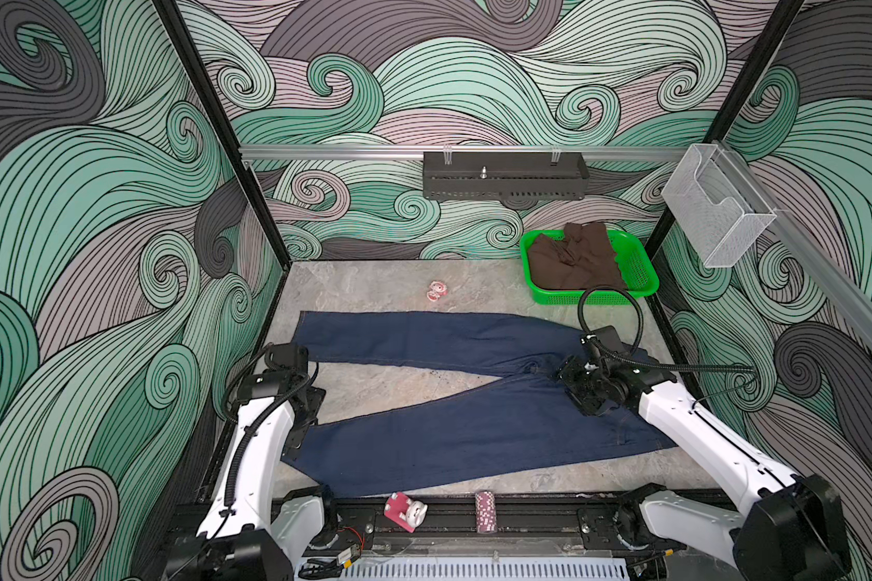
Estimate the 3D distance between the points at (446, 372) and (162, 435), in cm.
61.5
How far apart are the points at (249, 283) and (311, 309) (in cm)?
18.4
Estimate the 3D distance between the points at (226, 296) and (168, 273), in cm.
20.7
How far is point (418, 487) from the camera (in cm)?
79.8
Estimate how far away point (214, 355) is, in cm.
91.3
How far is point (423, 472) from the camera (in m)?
0.81
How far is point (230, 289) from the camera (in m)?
0.98
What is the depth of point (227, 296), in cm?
97.1
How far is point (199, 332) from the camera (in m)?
0.86
